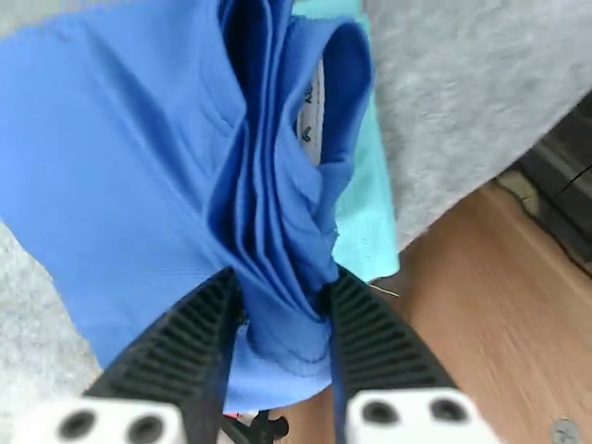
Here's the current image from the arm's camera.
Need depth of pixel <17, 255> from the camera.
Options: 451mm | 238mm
238mm

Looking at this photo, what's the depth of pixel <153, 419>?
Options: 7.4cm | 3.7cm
7.4cm

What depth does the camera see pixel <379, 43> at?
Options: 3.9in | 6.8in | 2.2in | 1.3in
6.8in

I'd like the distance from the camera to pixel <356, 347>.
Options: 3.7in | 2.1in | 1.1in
3.7in

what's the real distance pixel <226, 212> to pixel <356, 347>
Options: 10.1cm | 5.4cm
5.4cm

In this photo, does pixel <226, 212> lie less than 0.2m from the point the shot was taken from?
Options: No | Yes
Yes

